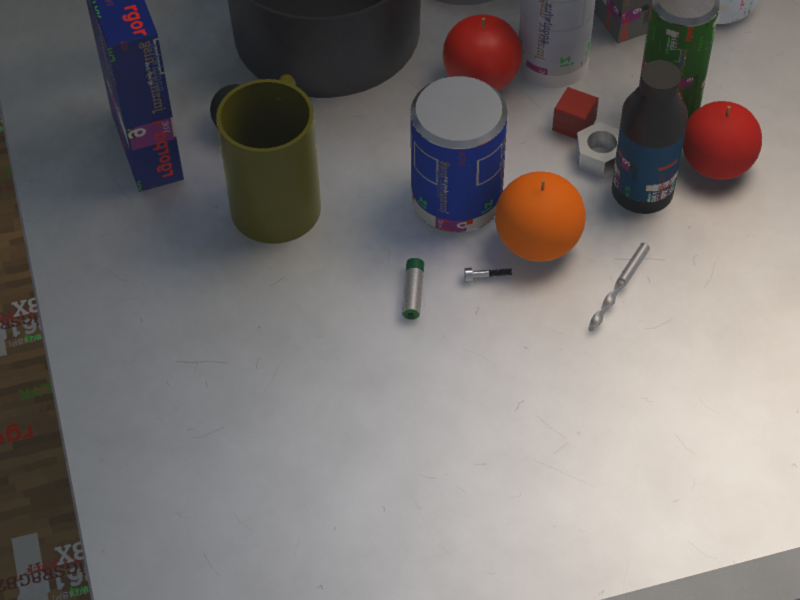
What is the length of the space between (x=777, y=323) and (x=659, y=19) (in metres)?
0.25

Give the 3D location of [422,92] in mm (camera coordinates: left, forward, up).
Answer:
(-17, 1292, 159)

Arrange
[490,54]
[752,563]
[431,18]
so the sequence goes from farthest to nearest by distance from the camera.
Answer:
[431,18] > [490,54] > [752,563]

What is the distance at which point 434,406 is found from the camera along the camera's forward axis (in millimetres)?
1255

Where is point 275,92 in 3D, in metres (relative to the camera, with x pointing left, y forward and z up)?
(0.097, 1.307, 0.161)

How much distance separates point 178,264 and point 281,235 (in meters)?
0.09

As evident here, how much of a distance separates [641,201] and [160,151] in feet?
1.27

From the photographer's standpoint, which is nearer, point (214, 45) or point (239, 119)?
point (239, 119)

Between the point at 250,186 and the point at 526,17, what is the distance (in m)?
0.28

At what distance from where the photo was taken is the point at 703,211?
136.1 cm

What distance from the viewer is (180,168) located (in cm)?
137.5

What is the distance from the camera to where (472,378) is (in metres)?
1.27

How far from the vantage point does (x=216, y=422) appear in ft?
4.10

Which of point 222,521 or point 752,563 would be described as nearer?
point 752,563

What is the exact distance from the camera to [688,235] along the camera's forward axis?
1347 mm

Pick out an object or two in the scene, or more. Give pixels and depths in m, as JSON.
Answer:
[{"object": "mug", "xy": [275, 175], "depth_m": 1.280}, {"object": "bottle", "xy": [650, 140], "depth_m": 1.289}]

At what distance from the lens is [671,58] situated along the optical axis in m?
1.33

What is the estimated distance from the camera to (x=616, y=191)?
1361 mm
